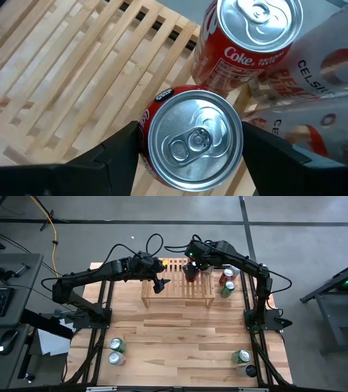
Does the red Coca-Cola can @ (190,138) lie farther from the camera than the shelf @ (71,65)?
no

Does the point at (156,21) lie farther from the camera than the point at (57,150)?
yes

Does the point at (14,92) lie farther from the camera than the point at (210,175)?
yes

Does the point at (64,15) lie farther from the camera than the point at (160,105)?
yes

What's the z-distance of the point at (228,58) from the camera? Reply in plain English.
I'd say 12.4 centimeters.

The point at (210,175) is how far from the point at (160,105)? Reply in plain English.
Around 4.6 centimeters, point to point.

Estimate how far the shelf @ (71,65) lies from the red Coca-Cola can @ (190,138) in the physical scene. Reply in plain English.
That's roughly 20.8 centimeters.

